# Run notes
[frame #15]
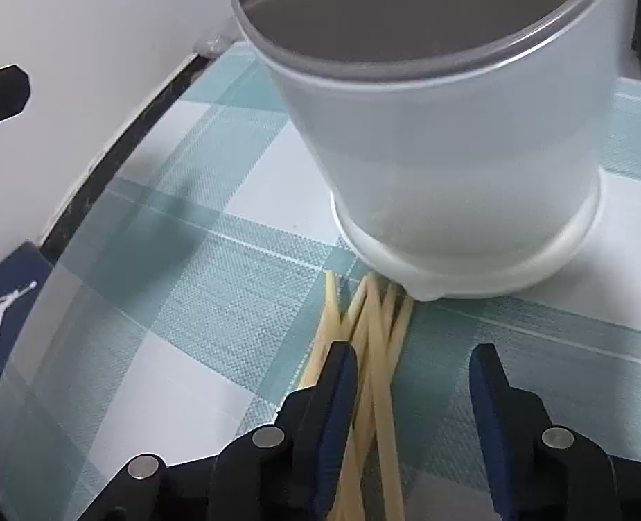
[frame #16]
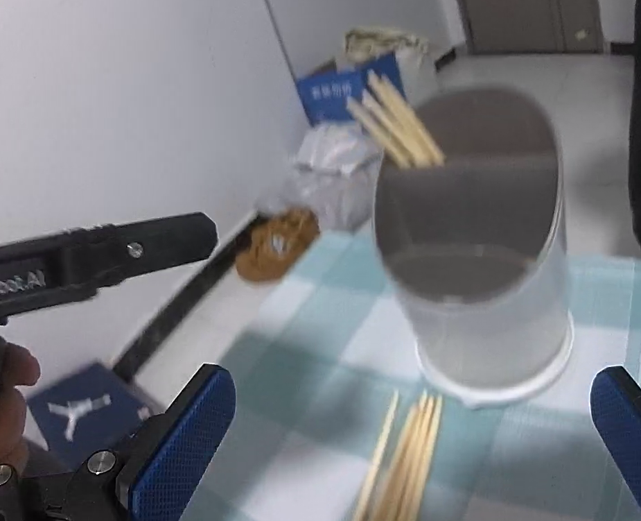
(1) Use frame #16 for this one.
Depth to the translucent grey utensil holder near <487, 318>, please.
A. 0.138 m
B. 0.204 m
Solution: B
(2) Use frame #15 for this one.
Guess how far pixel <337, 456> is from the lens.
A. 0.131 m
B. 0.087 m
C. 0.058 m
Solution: B
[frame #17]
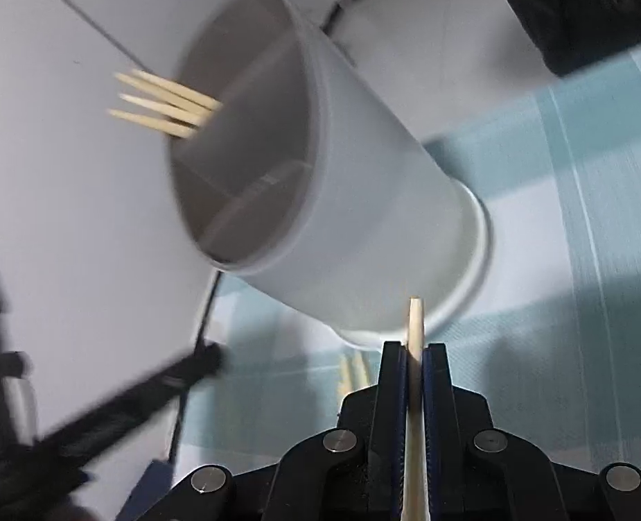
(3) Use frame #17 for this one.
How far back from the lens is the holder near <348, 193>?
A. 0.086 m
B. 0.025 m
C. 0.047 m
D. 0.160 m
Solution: D
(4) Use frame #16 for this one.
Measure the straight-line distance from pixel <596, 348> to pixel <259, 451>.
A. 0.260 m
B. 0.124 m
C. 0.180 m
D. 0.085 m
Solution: A
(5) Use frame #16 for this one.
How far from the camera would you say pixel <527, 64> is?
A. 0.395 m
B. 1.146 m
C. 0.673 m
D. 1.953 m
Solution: D
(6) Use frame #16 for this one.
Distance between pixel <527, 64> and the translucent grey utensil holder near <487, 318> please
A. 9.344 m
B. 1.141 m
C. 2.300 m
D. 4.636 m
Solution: C
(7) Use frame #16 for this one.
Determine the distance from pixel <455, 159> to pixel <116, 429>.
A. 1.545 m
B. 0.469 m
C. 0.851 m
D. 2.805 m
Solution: C
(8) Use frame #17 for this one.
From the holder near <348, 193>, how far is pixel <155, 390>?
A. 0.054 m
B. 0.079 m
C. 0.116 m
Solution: C
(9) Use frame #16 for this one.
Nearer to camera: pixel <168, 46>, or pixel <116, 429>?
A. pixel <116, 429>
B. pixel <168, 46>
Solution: A
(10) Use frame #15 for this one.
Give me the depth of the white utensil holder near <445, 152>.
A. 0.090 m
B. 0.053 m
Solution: A
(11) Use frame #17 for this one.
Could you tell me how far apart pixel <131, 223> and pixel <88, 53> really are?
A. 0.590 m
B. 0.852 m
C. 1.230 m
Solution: A
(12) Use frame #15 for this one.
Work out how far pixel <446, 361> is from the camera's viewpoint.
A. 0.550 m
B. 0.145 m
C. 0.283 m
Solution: B
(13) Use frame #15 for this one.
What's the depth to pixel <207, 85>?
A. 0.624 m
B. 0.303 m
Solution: B
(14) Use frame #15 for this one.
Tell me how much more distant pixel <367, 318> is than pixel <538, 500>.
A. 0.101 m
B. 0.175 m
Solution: A
